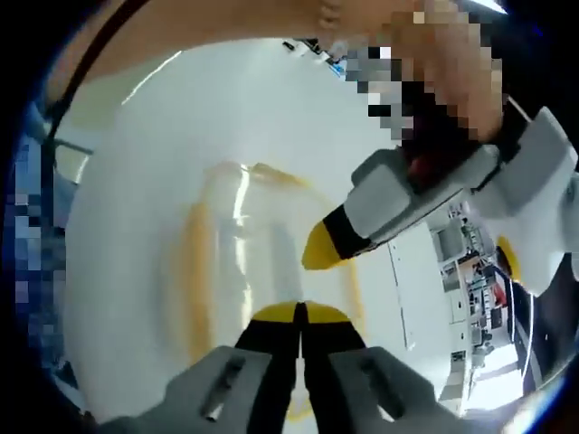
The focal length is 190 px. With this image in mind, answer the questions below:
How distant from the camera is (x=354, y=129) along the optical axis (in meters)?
0.65

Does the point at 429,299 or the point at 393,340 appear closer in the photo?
the point at 393,340

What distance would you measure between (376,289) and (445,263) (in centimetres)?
186.9

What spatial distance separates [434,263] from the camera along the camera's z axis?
2.389ft

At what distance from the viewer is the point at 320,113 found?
50.9 centimetres

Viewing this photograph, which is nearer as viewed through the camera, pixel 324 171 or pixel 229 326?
pixel 229 326

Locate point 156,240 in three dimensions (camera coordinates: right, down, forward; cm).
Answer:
(-13.6, 2.0, 14.2)

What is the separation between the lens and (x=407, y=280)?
44.0 centimetres

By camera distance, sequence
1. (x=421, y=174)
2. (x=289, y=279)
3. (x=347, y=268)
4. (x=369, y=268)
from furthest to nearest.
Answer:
1. (x=369, y=268)
2. (x=347, y=268)
3. (x=289, y=279)
4. (x=421, y=174)

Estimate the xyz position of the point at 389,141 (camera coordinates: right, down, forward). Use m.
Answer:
(0.603, -0.532, 1.110)

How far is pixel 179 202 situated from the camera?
171 millimetres

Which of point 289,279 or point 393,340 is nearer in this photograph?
point 289,279

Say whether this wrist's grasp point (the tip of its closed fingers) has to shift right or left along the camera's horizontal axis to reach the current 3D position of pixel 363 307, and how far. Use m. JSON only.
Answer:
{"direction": "right", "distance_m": 0.095}

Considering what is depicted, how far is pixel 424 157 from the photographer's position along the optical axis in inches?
3.10

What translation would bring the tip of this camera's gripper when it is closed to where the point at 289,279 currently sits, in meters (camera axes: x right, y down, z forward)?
(-0.024, 0.016, 0.094)

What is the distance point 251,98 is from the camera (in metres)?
0.32

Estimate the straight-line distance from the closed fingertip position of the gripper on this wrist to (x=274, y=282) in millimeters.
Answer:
91

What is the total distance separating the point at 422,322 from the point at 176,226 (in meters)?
0.63

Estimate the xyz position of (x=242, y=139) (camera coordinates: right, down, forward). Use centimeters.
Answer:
(-8.8, -12.3, 26.5)

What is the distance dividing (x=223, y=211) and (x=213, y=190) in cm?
2.8

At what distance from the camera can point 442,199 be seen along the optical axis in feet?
0.26

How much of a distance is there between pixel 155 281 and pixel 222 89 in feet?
1.11

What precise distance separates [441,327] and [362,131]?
0.94m

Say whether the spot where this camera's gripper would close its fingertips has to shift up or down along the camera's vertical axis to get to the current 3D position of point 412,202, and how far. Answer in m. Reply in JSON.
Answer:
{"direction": "up", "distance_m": 0.064}

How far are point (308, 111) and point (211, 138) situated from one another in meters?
0.33

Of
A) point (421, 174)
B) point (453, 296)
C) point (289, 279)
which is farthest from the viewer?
point (453, 296)

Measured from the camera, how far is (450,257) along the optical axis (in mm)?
1509
